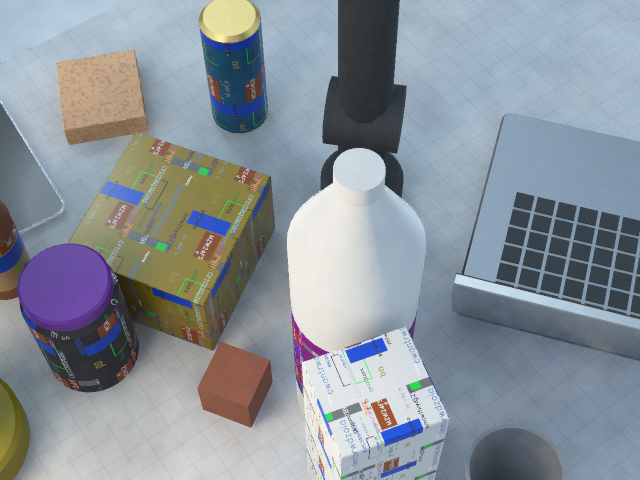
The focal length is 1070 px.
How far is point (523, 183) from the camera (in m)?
0.96
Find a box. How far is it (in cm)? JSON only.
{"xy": [373, 412], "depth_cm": 64.6}
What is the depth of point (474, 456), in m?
0.76
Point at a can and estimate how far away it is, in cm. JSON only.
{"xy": [234, 64], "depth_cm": 92.0}
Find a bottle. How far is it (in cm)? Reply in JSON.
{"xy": [352, 261], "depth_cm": 63.6}
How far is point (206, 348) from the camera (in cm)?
89.3
